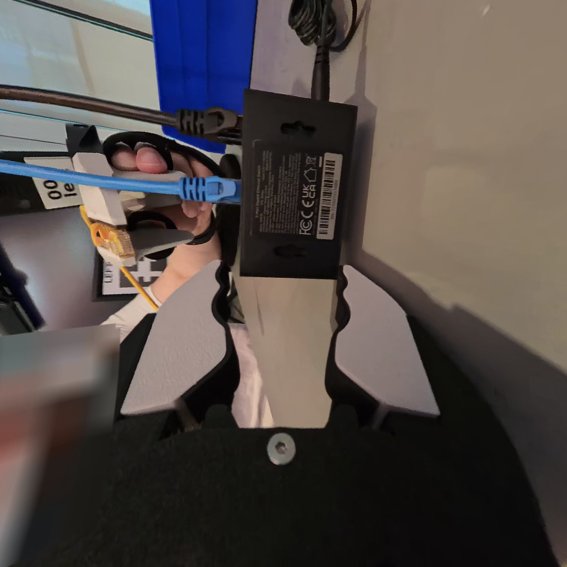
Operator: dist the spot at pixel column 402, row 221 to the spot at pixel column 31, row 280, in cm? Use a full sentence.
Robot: The actual distance between the spot at pixel column 402, row 221 and the spot at pixel column 31, row 280 is close to 218.1 cm.
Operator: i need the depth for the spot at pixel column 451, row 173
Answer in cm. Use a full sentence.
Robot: Relative to the camera, the spot at pixel column 451, row 173 sits at a depth of 8.7 cm.
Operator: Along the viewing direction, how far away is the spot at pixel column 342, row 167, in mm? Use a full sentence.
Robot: Along the camera's viewing axis, the spot at pixel column 342, row 167 is 115 mm out.
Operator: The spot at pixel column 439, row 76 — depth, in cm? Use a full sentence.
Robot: The depth of the spot at pixel column 439, row 76 is 8.8 cm.
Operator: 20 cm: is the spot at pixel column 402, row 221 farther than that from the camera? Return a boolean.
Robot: false
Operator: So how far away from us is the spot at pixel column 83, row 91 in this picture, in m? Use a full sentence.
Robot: From the viewpoint of this photo, the spot at pixel column 83, row 91 is 2.046 m away.
